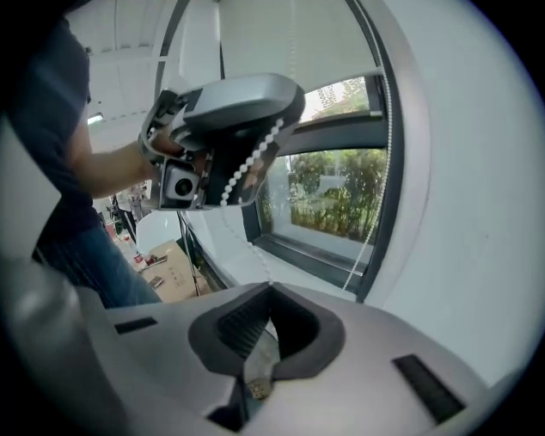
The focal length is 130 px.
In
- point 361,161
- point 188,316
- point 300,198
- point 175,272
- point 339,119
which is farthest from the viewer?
point 300,198

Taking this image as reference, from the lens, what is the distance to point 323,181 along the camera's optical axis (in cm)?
66.6

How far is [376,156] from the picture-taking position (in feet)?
1.33

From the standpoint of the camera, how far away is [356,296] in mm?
458

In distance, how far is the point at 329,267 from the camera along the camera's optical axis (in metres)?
0.62

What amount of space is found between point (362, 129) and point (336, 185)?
362 millimetres

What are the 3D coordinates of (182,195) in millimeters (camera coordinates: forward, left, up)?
(120, 94, 24)

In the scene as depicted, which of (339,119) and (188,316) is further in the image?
(339,119)

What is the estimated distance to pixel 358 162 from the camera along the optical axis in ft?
1.61

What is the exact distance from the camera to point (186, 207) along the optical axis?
0.13 metres

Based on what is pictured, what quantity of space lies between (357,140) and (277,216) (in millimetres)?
766

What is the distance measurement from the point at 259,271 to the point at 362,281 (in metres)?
0.54

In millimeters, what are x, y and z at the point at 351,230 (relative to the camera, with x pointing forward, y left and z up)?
(641, -429, -65)

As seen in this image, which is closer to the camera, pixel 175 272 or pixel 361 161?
pixel 361 161

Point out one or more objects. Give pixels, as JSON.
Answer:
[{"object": "chain", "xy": [240, 175]}]

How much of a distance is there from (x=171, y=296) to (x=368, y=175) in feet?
3.33

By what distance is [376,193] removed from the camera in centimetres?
47.9

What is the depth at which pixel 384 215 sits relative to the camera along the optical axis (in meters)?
0.29
